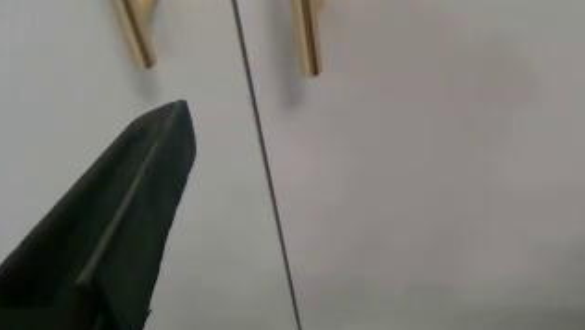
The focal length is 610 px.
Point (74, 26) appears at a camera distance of 0.302 metres.
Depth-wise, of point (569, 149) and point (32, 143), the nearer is point (569, 149).
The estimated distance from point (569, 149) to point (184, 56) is 0.206 metres.
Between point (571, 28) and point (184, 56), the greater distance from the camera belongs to point (184, 56).
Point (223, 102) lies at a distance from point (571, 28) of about 0.177 metres.
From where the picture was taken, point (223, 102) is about 0.324 metres away.
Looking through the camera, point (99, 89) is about 0.330 metres away.
